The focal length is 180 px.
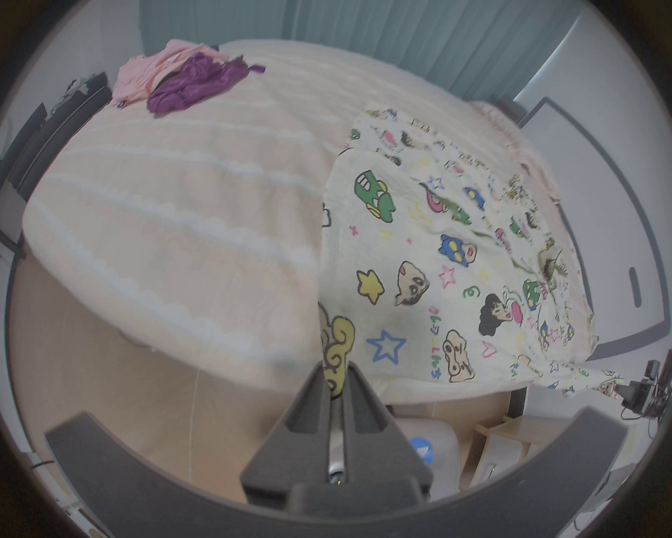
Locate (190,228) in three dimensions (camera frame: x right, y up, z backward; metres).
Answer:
(-0.125, 0.035, -0.130)

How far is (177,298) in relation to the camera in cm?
11.3

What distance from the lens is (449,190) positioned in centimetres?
22.5

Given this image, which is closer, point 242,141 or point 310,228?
point 310,228

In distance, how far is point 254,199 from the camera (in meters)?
0.15

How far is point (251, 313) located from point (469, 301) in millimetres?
195

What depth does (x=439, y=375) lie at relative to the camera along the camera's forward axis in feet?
0.39

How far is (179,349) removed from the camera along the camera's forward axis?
0.11 meters

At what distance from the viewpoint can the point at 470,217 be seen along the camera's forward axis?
211mm

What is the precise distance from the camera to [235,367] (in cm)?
11.7

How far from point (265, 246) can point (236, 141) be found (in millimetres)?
156

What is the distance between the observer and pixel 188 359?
0.11m

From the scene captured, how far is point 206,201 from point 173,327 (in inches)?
4.47

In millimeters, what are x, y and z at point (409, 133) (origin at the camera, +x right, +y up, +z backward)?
(130, 237, -259)

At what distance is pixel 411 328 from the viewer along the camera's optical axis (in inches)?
5.00

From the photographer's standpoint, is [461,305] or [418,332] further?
[461,305]

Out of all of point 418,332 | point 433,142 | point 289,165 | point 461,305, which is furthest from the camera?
point 433,142

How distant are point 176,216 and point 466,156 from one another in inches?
19.25

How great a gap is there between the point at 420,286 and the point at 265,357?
0.434 ft

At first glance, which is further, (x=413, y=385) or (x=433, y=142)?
(x=433, y=142)

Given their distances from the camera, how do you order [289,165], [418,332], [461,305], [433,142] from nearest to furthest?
[418,332] → [461,305] → [289,165] → [433,142]

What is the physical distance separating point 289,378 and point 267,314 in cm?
5.1

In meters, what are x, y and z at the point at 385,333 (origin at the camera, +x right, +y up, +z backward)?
(0.035, -0.045, -0.121)
